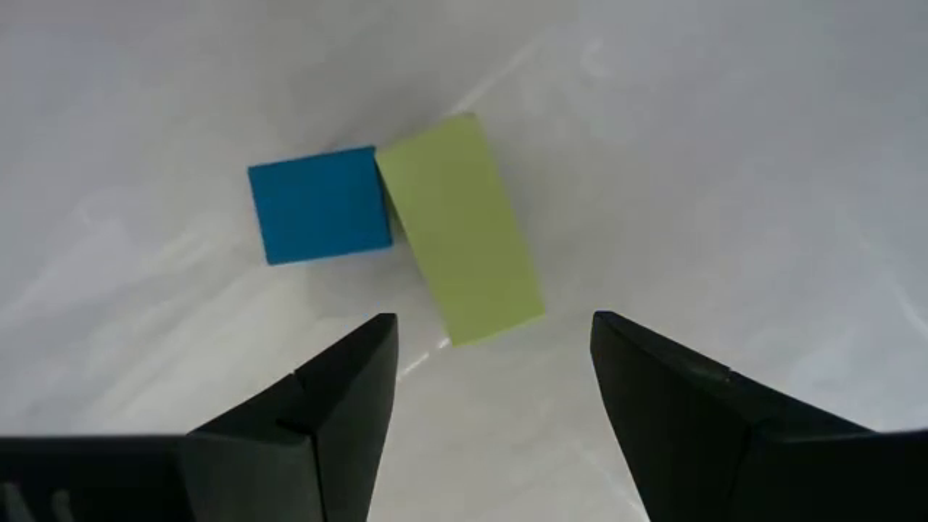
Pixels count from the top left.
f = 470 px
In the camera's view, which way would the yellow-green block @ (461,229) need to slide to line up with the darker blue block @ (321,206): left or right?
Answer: Left.
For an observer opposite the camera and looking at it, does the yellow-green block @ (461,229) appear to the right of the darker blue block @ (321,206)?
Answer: No.
